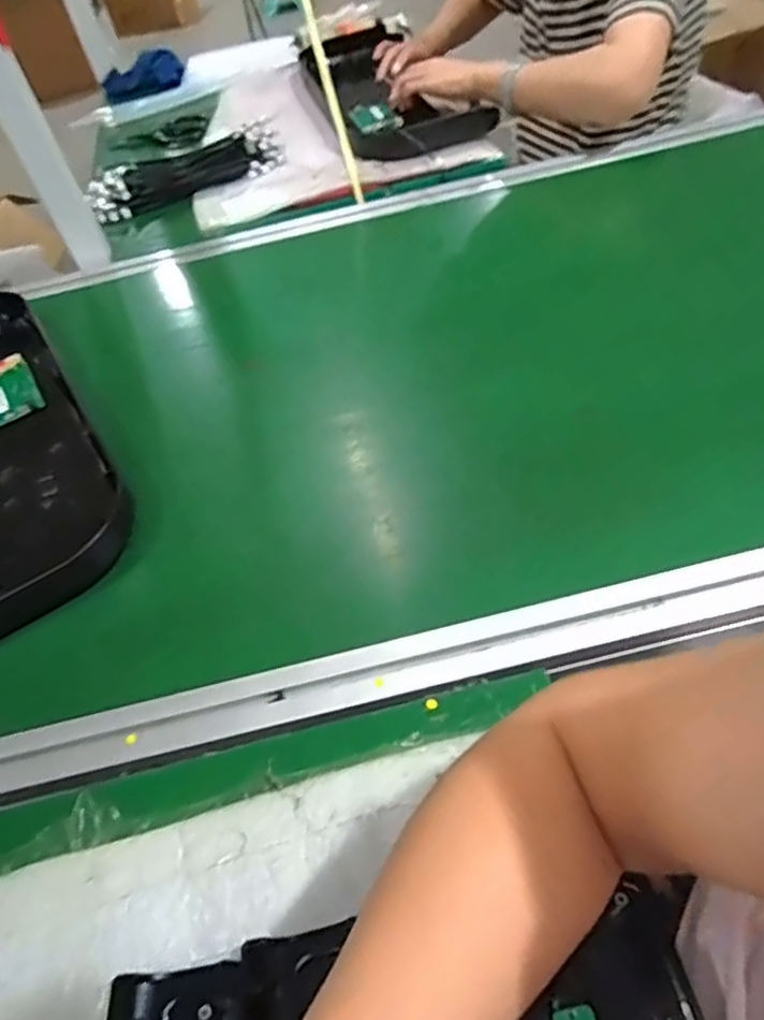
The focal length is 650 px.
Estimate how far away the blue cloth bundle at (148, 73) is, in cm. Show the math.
Opposite edges: (103, 89), (183, 62)
True span: about 17.0 cm
Apparent span = sqrt((183 - 103)^2 + (89 - 62)^2) = 84 px
Distance = focal length * true span / apparent span = 650 * 17.0 / 84 = 131.5 cm
